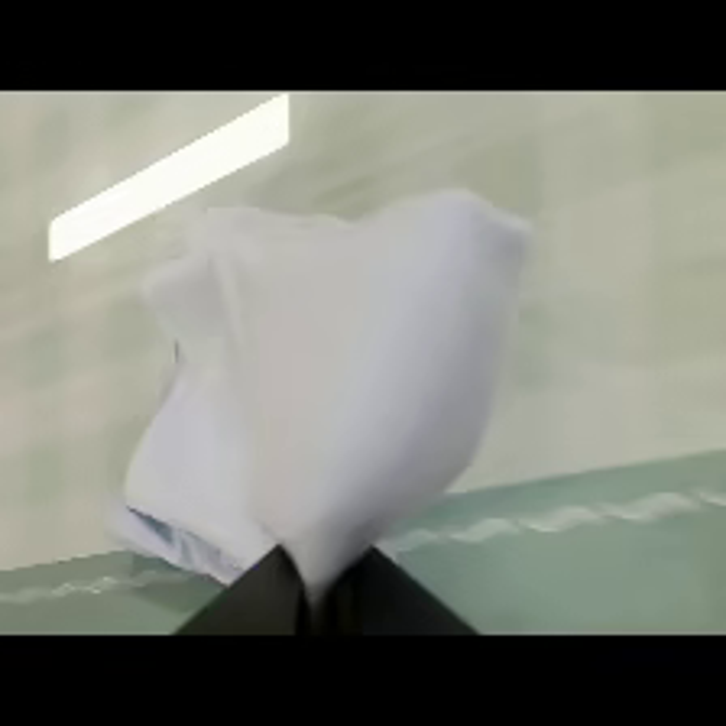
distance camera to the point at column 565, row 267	301mm
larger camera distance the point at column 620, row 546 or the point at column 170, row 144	the point at column 170, row 144
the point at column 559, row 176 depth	304mm
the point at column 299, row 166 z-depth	384mm
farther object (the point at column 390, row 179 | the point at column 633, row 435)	the point at column 390, row 179
